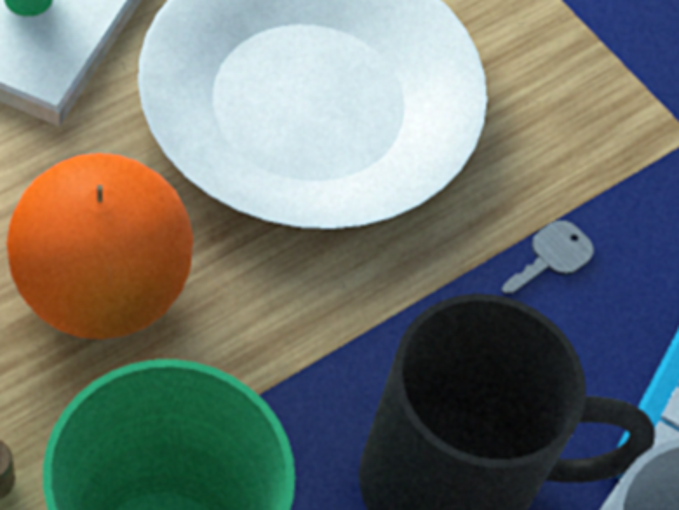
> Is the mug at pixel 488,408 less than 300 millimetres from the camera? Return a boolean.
false
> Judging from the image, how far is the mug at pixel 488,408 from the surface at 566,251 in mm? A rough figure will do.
97
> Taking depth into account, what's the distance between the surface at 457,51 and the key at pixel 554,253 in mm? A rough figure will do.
110
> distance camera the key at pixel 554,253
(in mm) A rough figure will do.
739
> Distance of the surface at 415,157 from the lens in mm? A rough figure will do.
748
